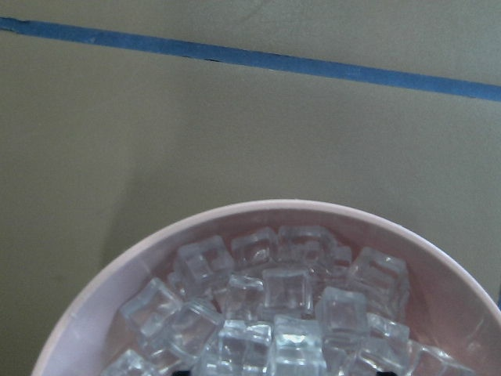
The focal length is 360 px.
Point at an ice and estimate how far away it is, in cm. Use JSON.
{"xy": [378, 274], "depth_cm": 17.6}
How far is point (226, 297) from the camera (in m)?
0.183
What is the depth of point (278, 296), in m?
0.179
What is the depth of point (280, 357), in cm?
16.9
